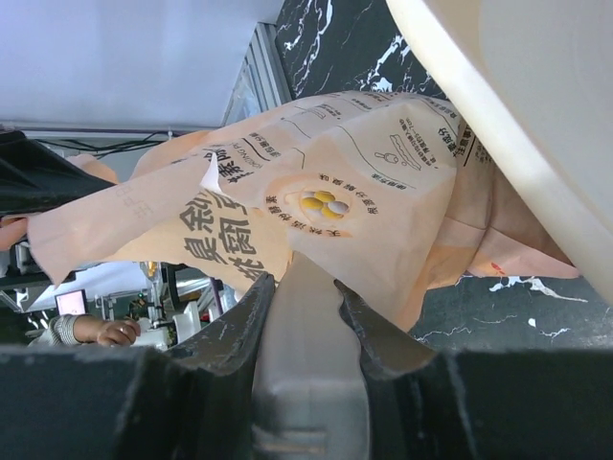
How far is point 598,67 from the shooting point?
19.1 centimetres

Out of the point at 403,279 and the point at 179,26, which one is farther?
the point at 179,26

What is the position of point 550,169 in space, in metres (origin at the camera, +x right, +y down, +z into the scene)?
(0.061, -0.017, 0.095)

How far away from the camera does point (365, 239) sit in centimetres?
16.0

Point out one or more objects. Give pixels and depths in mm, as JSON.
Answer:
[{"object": "grey scoop", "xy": [311, 364], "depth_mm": 82}, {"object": "bag", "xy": [383, 191], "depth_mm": 173}]

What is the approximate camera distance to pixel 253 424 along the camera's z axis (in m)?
0.07

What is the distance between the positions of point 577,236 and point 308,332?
7.0 cm

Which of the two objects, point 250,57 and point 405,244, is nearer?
point 405,244

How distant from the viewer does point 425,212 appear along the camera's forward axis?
175 mm

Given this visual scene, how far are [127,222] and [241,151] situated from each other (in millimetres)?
67

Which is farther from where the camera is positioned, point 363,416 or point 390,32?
point 390,32

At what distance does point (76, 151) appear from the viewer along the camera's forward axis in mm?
726

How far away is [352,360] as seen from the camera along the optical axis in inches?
3.13

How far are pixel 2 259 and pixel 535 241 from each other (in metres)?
0.56

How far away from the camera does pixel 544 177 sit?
0.10 m

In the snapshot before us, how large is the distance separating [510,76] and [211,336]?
17.4cm

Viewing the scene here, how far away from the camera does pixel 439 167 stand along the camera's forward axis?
0.20 metres

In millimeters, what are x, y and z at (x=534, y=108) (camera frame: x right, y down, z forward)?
(103, -57, 170)
